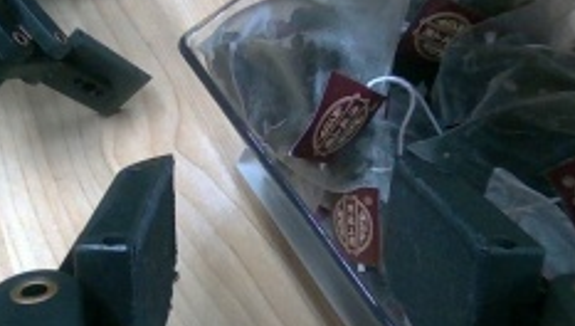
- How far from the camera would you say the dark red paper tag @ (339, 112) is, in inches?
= 5.4
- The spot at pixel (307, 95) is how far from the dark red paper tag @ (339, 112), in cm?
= 1.1
